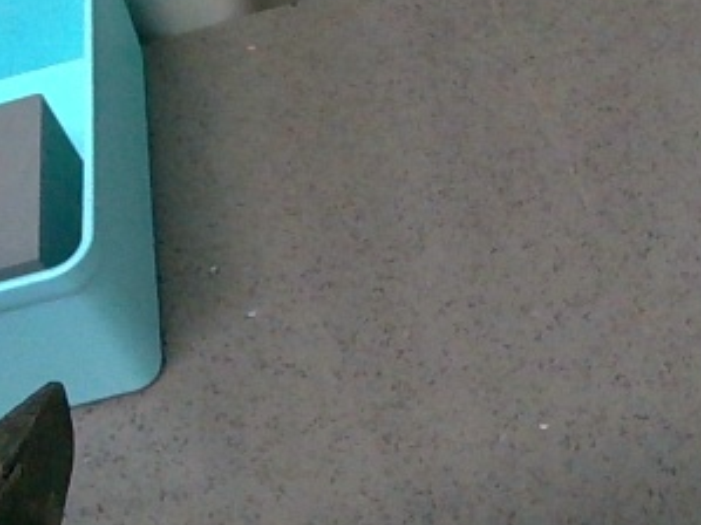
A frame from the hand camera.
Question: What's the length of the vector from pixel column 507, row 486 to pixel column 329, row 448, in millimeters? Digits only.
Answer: 69

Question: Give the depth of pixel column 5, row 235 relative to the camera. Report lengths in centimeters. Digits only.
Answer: 34.8

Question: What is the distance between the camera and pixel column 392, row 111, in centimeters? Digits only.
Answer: 46.2

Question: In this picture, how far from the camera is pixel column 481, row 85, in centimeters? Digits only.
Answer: 46.1

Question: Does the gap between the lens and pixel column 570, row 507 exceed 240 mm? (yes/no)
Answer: yes

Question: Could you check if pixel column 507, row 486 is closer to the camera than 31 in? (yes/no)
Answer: yes

